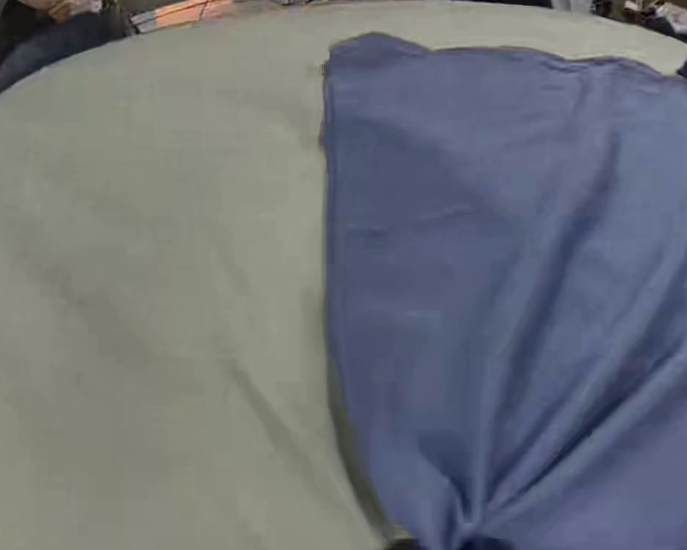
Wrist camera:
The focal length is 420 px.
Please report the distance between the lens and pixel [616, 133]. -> 281 mm.
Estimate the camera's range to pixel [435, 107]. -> 281 mm.
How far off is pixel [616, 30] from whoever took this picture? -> 742 mm.
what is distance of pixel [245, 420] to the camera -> 135 mm.
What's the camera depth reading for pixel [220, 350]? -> 154 mm.
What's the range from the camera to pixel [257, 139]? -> 270 mm.
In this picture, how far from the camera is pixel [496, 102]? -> 289 mm.
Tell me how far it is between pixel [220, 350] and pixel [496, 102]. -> 260 mm.
